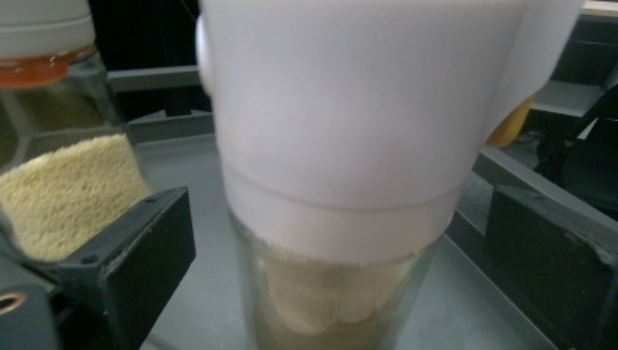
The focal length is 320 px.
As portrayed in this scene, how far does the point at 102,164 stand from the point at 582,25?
176.3 centimetres

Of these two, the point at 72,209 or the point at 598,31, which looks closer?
the point at 72,209

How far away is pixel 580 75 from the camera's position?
4.557 feet

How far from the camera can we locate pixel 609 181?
864 mm

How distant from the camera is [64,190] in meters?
0.12

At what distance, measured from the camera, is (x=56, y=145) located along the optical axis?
119 millimetres

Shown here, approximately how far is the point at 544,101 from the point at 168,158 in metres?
1.72

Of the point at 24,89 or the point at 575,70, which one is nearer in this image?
the point at 24,89

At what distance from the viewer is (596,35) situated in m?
1.29

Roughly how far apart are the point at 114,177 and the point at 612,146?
4.598 ft

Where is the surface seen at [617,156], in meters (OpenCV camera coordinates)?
(0.957, -0.056, 0.977)

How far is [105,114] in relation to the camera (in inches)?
5.19

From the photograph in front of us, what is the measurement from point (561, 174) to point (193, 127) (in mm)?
1028

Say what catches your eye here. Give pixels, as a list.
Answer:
- white-capped jar (343, 166)

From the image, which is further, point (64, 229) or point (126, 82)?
point (126, 82)

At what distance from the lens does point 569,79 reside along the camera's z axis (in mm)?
1410

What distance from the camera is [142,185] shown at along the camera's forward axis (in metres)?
0.15

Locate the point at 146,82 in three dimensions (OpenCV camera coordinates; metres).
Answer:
(-0.121, -0.069, 0.235)
